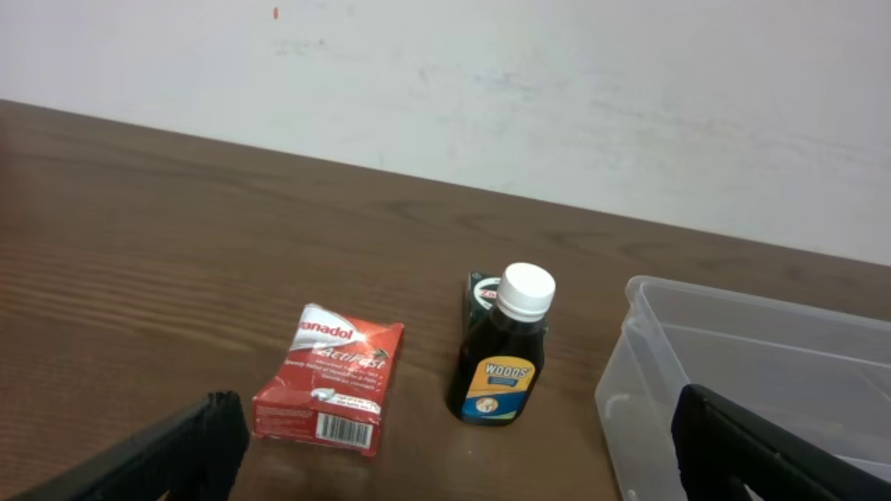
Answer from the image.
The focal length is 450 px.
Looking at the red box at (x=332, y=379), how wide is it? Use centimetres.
6.3 centimetres.
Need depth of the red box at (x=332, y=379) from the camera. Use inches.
10.1 inches.
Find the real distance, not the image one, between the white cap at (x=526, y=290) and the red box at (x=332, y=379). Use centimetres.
12.0 centimetres.
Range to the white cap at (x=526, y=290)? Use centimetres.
24.4 centimetres.
